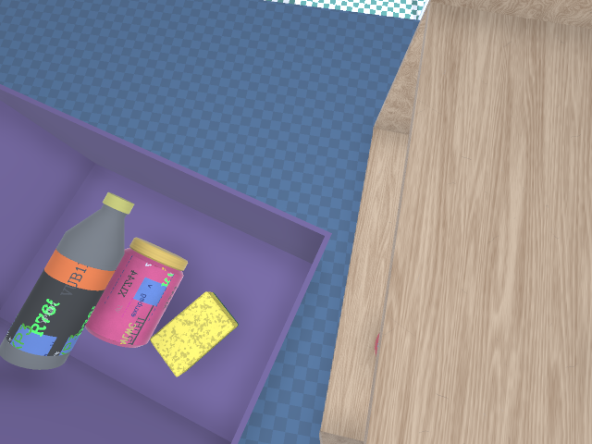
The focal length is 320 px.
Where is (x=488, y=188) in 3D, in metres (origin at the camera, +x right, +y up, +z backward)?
(0.150, 0.026, -0.251)

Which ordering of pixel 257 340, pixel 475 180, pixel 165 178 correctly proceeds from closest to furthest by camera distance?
pixel 475 180
pixel 165 178
pixel 257 340

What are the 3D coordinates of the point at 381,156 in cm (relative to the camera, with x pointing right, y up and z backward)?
(13.2, 10.1, -49.7)

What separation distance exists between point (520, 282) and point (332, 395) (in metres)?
0.285

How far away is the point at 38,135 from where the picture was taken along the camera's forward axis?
39.7cm

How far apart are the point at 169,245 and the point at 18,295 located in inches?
8.65

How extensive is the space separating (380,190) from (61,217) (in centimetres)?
48.1

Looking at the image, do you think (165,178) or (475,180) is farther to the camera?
(165,178)

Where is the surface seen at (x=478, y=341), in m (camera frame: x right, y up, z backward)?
(0.128, -0.084, -0.225)

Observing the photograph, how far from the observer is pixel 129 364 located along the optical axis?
1.426 ft

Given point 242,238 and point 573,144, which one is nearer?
point 573,144

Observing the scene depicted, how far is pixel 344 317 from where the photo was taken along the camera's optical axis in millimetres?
443

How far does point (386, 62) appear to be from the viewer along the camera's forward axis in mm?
545

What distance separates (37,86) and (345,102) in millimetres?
514

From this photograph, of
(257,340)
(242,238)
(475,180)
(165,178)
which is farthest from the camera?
(242,238)

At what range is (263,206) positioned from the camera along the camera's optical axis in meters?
0.259

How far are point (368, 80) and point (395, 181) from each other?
18.3 centimetres

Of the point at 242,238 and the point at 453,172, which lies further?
the point at 242,238

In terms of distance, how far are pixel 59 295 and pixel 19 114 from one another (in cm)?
21.4

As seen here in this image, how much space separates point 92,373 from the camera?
16.54 inches

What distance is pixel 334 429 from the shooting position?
0.411 meters

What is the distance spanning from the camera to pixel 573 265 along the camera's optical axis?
0.237 metres

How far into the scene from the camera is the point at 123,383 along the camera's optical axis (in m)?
0.430
